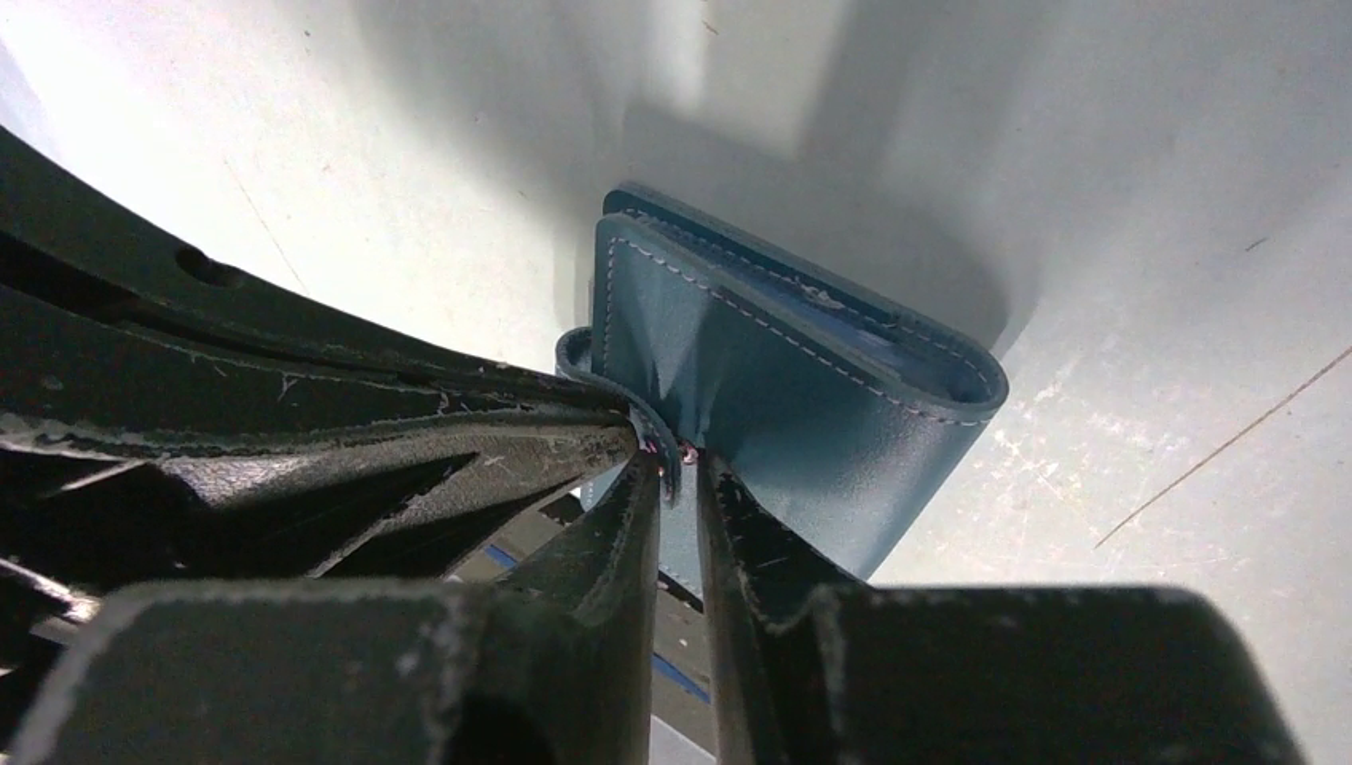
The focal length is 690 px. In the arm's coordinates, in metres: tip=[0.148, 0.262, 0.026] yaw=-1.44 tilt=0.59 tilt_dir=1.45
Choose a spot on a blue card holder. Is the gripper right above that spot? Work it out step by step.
Blue card holder: at (777, 370)
Where the gripper would land: (718, 418)
Offset right in the picture ≈ 0.021 m
Offset up in the picture ≈ 0.037 m
Picture right, in the arm's axes = (cos(yaw), sin(yaw)) = (cos(-1.44), sin(-1.44)) = (0.130, -0.991)
Picture up, in the arm's axes = (-sin(yaw), cos(yaw)) = (0.991, 0.130)
Move = offset right × picture right + offset up × picture up = 0.021 × (0.130, -0.991) + 0.037 × (0.991, 0.130) = (0.039, -0.016) m
New position = tip + move = (0.148, 0.262) + (0.039, -0.016) = (0.187, 0.246) m
Distance to move = √(0.039² + (-0.016)²) = 0.042 m
Lined up (within 0.02 m)? 0.042 ≥ 0.02, so no
